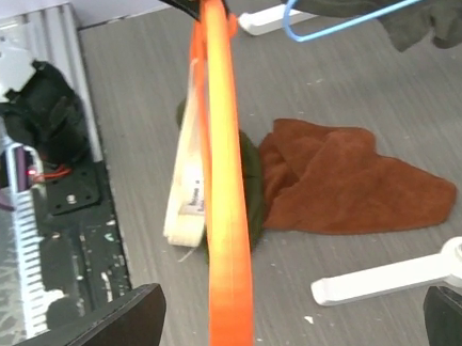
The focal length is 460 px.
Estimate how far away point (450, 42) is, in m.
0.490
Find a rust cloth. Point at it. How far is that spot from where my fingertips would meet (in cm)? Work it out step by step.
Where the fingertips would meet: at (291, 296), depth ≈ 14.9 cm
Rust cloth: at (341, 191), depth ≈ 57.3 cm
Ahead = object depth − fingertip depth = 57.3 − 14.9 = 42.4 cm
Right of the fingertips ≈ 5.4 cm
Down from the fingertips ≈ -7.9 cm
Total distance = √(ahead² + right² + down²) = √(42.4² + 5.4² + (-7.9)²) = 43.5 cm
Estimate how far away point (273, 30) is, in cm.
74.7
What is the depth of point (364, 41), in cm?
73.4
